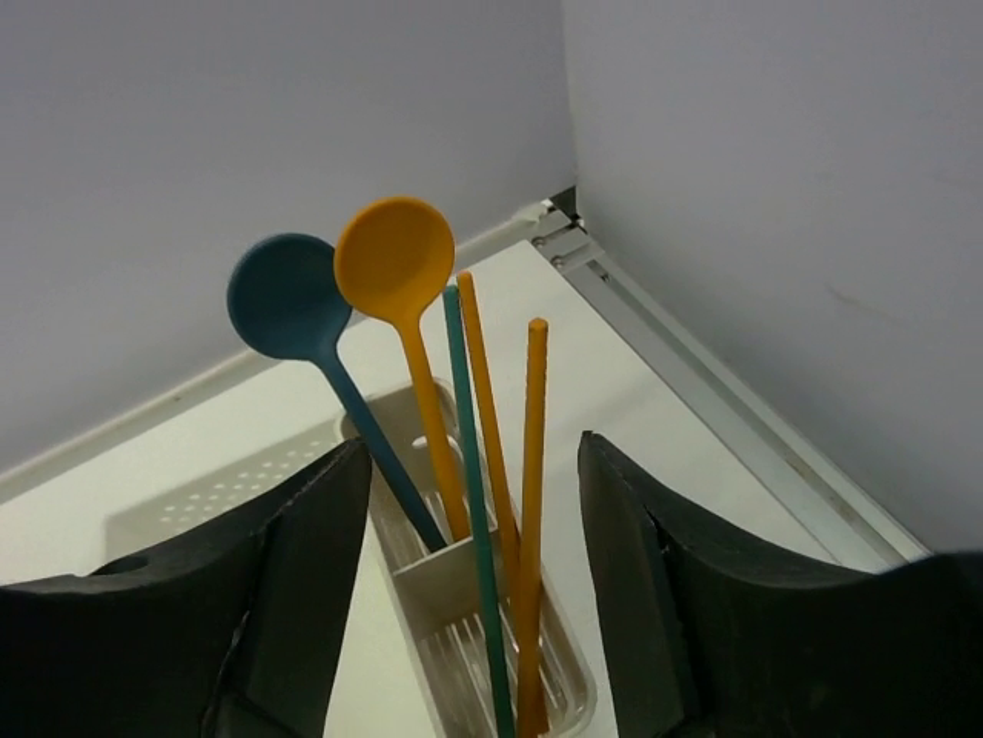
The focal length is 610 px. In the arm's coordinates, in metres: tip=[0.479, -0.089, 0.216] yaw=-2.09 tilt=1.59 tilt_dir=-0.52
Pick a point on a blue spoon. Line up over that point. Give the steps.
Blue spoon: pixel (287, 308)
Spot straight below the gripper: (508, 541)
Offset right in the image ≈ -0.062 m
Offset up in the image ≈ 0.062 m
Image right, in the arm's axes = (cos(yaw), sin(yaw)) = (cos(-2.09), sin(-2.09)) = (-0.496, -0.868)
Image up, in the arm's axes = (-sin(yaw), cos(yaw)) = (0.868, -0.496)
Move = offset right × image right + offset up × image up = -0.062 × (-0.496, -0.868) + 0.062 × (0.868, -0.496) = (0.085, 0.023) m
Goal = tip + move = (0.479, -0.089) + (0.085, 0.023) = (0.564, -0.066) m
Length of the move = √(0.085² + 0.023²) = 0.088 m
Lined up to begin with (within 0.02 m)? 0.088 ≥ 0.02, so no
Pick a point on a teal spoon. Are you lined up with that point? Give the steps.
Teal spoon: pixel (452, 300)
Spot straight below the gripper: (508, 541)
Offset right in the image ≈ -0.002 m
Offset up in the image ≈ 0.034 m
Image right, in the arm's axes = (cos(yaw), sin(yaw)) = (cos(-2.09), sin(-2.09)) = (-0.496, -0.868)
Image up, in the arm's axes = (-sin(yaw), cos(yaw)) = (0.868, -0.496)
Move = offset right × image right + offset up × image up = -0.002 × (-0.496, -0.868) + 0.034 × (0.868, -0.496) = (0.031, -0.015) m
Goal = tip + move = (0.479, -0.089) + (0.031, -0.015) = (0.510, -0.104) m
Length of the move = √(0.031² + (-0.015)²) = 0.034 m
Lined up (within 0.02 m)? 0.034 ≥ 0.02, so no
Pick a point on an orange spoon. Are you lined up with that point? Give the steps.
Orange spoon: pixel (393, 252)
Spot straight below the gripper: (508, 541)
Offset right in the image ≈ -0.027 m
Offset up in the image ≈ 0.077 m
Image right, in the arm's axes = (cos(yaw), sin(yaw)) = (cos(-2.09), sin(-2.09)) = (-0.496, -0.868)
Image up, in the arm's axes = (-sin(yaw), cos(yaw)) = (0.868, -0.496)
Move = offset right × image right + offset up × image up = -0.027 × (-0.496, -0.868) + 0.077 × (0.868, -0.496) = (0.080, -0.015) m
Goal = tip + move = (0.479, -0.089) + (0.080, -0.015) = (0.559, -0.104) m
Length of the move = √(0.080² + (-0.015)²) = 0.081 m
Lined up (within 0.02 m)? 0.081 ≥ 0.02, so no
